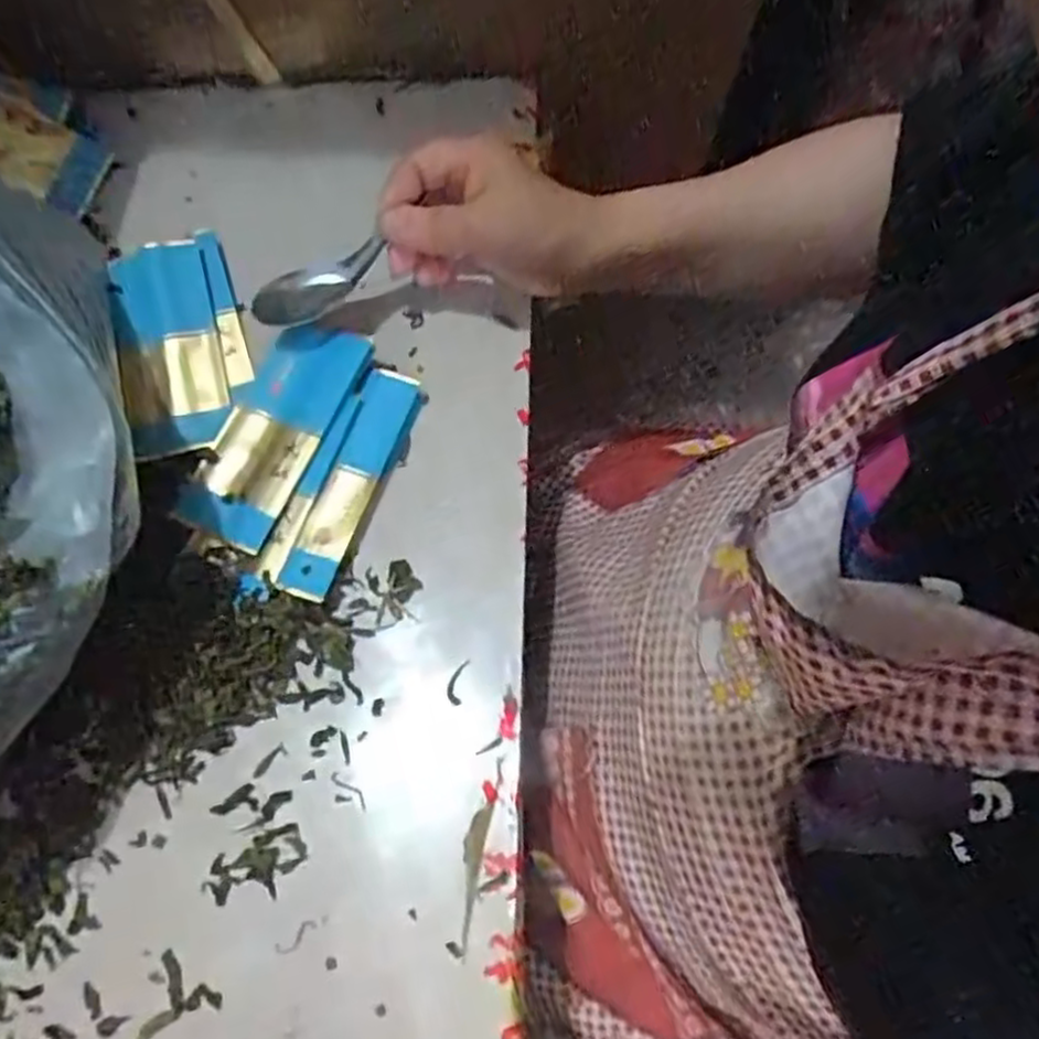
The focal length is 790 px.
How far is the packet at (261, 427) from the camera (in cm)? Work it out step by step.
Edge pixels: (332, 331), (211, 536)
Real size: about 12.5 cm
Apparent size = sqrt((332 - 211)^2 + (536 - 331)^2) = 238 px
Distance from the camera = focal length * real size / apparent size = 790 * 12.5 / 238 = 41.5 cm
